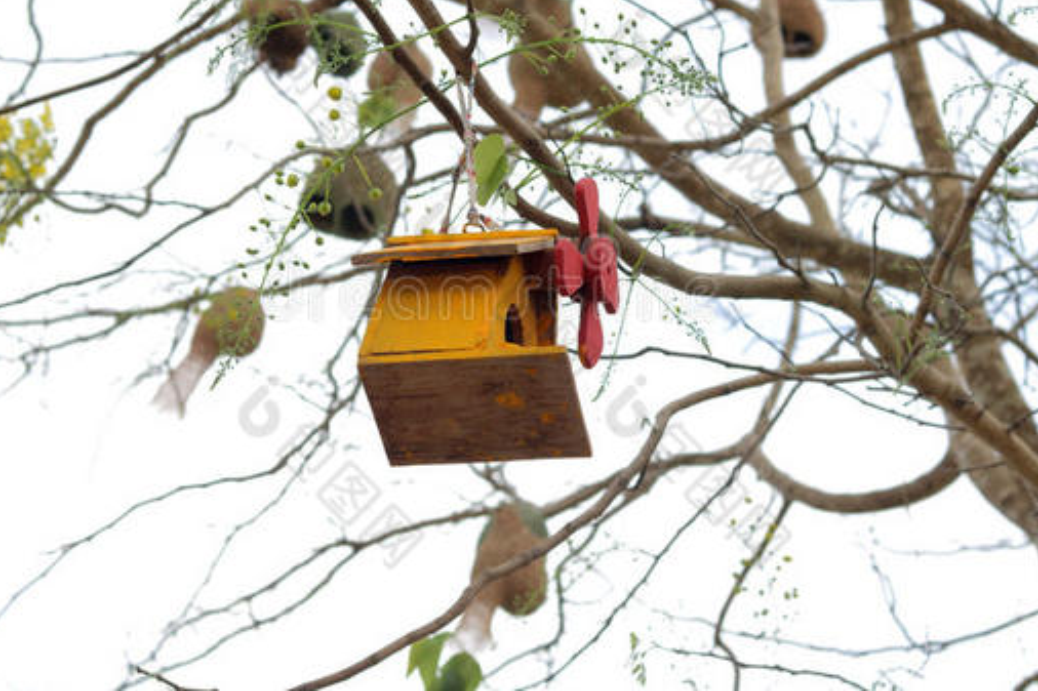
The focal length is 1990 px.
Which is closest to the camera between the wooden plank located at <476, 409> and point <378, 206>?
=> The wooden plank located at <476, 409>
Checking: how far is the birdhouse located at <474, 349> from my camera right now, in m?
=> ~1.832 m
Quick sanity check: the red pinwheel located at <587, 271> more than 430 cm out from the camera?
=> No
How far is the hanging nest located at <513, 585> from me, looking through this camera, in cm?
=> ~324.3 cm
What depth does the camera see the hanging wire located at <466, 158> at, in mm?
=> ~1901 mm
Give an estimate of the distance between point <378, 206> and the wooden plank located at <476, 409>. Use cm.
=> ~117.9 cm
